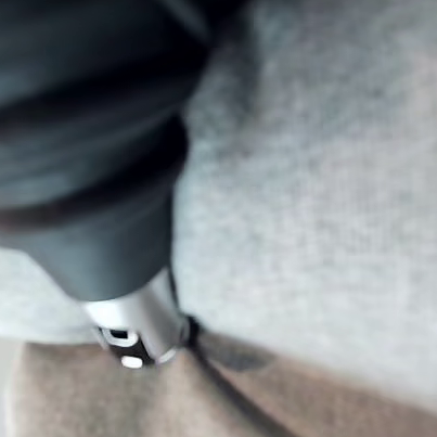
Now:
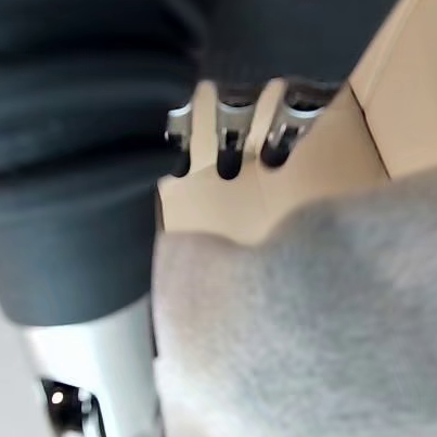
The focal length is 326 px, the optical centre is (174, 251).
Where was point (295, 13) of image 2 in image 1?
moved
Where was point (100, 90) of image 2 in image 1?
on the gripper
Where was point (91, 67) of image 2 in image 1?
on the gripper
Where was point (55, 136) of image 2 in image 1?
on the gripper
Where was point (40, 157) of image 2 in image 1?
on the gripper
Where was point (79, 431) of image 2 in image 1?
moved
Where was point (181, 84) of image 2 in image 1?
on the gripper
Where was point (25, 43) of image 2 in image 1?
on the gripper
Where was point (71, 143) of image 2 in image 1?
on the gripper
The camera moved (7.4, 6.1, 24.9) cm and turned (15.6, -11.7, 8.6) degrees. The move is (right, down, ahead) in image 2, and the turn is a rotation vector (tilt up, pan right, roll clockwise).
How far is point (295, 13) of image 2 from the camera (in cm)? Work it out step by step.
Match in image 1: it moved, so can't triangulate
Estimated depth ≈ 6.5 cm
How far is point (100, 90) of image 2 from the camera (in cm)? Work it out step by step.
Match in image 1: it moves with the camera, so can't triangulate
Estimated depth ≈ 5.3 cm
